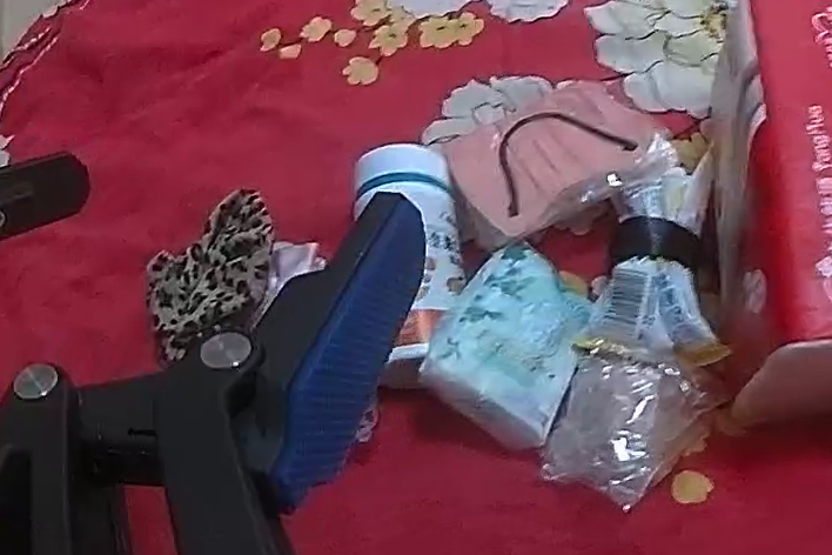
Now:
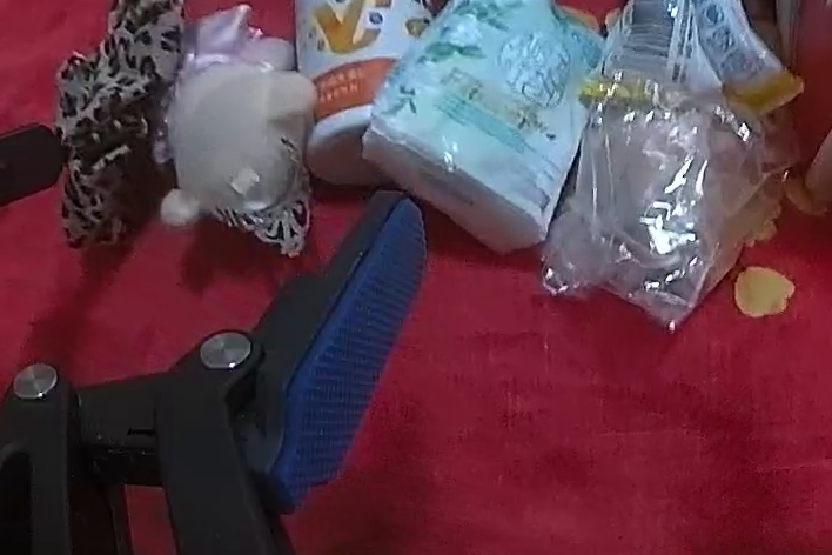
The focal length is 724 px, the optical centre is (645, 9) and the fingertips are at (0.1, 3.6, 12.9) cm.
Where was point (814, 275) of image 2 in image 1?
[729, 477]
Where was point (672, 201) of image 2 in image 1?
[631, 429]
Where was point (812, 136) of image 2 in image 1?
[733, 387]
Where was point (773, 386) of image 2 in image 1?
[693, 548]
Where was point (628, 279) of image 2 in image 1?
[599, 477]
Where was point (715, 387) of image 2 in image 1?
[652, 547]
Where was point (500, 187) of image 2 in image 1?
[515, 411]
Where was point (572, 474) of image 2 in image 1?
out of view
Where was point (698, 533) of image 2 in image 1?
out of view
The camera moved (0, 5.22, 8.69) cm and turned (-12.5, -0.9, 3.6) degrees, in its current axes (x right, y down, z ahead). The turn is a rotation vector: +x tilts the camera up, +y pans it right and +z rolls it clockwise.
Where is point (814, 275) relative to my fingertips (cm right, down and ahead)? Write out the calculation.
Same point in image 1: (729, 477)
Lens distortion: too large to triangulate
Depth by eye ≈ 18.2 cm
Right of the camera ≈ 4.6 cm
Down from the camera ≈ 7.2 cm
Offset = (right, down, depth) - fingertips = (4.6, 7.2, 18.2) - (0.1, 3.6, 12.9) = (4.5, 3.6, 5.3) cm
Is that point where the fingertips would close? no
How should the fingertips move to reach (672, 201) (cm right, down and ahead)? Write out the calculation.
Same point in image 1: (631, 429)
Lens distortion: too large to triangulate
Depth by eye ≈ 17.2 cm
Right of the camera = (x - centre x) · depth / focal length = (672 - 645) · 17.2 / 724 = 0.6 cm
Down from the camera = (y - centre y) · depth / focal length = (201 - 9) · 17.2 / 724 = 4.6 cm
Offset = (right, down, depth) - fingertips = (0.6, 4.6, 17.2) - (0.1, 3.6, 12.9) = (0.5, 1.0, 4.3) cm
Is that point where the fingertips would close? no
